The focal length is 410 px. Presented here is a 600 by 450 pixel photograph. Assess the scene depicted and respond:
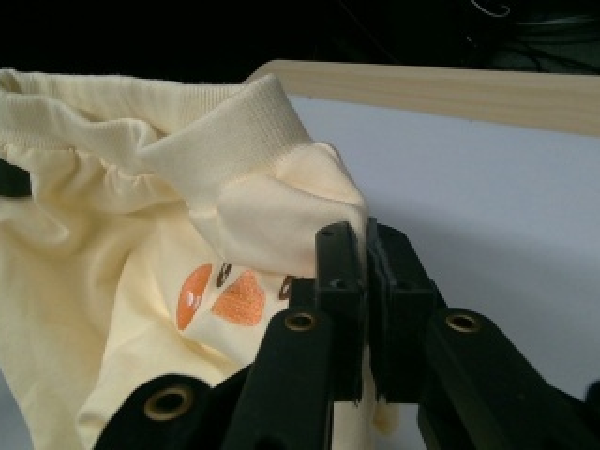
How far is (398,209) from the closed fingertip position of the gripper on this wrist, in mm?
209

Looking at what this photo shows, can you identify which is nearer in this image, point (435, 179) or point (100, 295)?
point (100, 295)

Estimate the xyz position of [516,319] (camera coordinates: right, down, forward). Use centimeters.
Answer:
(12.0, 5.3, 22.1)

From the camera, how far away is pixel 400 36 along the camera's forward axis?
1345 mm

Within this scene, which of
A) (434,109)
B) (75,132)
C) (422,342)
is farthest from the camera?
(434,109)

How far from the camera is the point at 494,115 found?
1.175 feet

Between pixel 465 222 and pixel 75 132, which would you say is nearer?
pixel 75 132

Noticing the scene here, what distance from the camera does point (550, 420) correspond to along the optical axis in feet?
0.155

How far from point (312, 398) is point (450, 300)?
21.3cm

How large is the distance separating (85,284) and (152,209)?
0.054 meters

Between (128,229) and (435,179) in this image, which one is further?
(435,179)

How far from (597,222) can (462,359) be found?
0.235 metres

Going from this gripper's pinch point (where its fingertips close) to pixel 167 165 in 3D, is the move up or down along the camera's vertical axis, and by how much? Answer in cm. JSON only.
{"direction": "up", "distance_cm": 3.2}

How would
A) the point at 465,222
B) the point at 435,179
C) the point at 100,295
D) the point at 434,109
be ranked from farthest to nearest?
the point at 434,109, the point at 435,179, the point at 465,222, the point at 100,295

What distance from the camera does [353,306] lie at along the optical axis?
0.076m

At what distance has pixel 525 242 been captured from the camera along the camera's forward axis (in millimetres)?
247

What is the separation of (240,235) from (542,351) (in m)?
0.167

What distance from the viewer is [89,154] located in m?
0.208

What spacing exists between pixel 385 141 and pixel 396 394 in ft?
1.039

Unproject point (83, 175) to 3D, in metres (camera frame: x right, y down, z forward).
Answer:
(-0.109, -0.025, 0.210)

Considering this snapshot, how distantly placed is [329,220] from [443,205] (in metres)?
0.190

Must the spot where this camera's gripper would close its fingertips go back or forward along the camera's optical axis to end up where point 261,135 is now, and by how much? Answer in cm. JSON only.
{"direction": "forward", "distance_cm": 5.1}

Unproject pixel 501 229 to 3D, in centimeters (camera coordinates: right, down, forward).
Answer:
(13.2, 0.3, 26.0)

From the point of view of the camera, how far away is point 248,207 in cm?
15.5

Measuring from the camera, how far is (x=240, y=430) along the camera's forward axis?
49 mm

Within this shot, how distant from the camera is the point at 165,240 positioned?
21.9 cm

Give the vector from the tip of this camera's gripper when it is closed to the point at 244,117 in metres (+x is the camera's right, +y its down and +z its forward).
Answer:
(-0.035, -0.049, 0.050)
